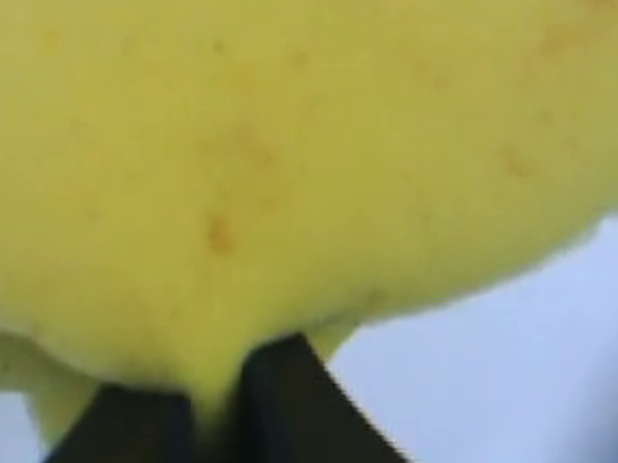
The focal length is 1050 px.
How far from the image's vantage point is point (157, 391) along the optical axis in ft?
0.311

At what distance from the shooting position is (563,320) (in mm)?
266

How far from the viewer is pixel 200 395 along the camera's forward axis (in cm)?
9.9

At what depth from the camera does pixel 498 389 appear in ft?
0.874

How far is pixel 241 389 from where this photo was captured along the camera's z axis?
0.099 metres

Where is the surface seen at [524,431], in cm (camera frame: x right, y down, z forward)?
(5.2, 4.8, 26.9)

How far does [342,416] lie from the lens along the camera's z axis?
92 millimetres

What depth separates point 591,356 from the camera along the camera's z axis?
0.879 ft

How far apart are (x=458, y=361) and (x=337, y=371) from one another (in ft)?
0.096

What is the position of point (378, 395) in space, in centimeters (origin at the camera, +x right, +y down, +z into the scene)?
(1.6, 3.9, 26.3)

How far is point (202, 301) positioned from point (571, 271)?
168mm

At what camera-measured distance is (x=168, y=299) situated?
11.2 cm

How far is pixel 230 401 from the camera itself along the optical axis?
102 mm

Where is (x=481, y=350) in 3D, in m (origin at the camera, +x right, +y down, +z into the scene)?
(0.041, 0.028, 0.264)
